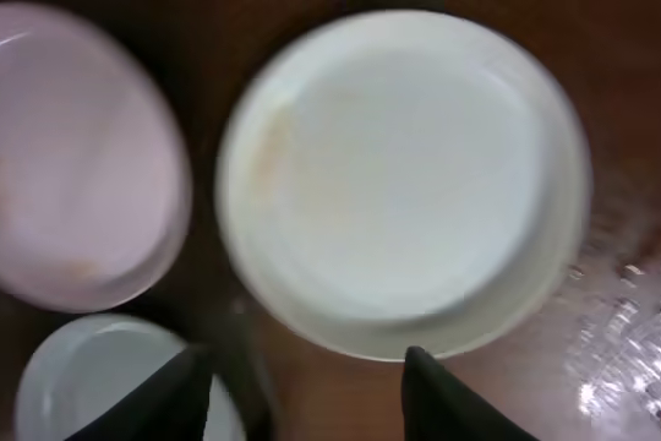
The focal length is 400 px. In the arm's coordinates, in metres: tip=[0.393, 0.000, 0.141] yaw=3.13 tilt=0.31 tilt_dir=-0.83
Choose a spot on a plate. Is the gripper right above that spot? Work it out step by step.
Plate: at (399, 184)
Where the gripper would land: (358, 229)
Offset right in the image: about 0.023 m
Offset up in the image: about 0.027 m
Image right, in the arm's axes = (cos(yaw), sin(yaw)) = (cos(3.13), sin(3.13)) = (-1.000, 0.012)
Image up, in the arm's axes = (-sin(yaw), cos(yaw)) = (-0.012, -1.000)
Move = offset right * image right + offset up * image up = 0.023 * (-1.000, 0.012) + 0.027 * (-0.012, -1.000) = (-0.023, -0.027) m
Goal = tip + move = (0.393, 0.000) + (-0.023, -0.027) = (0.370, -0.027) m
Distance to move = sqrt((-0.023)^2 + (-0.027)^2) = 0.035 m
Lined up (within 0.02 m)? 0.035 >= 0.02, so no
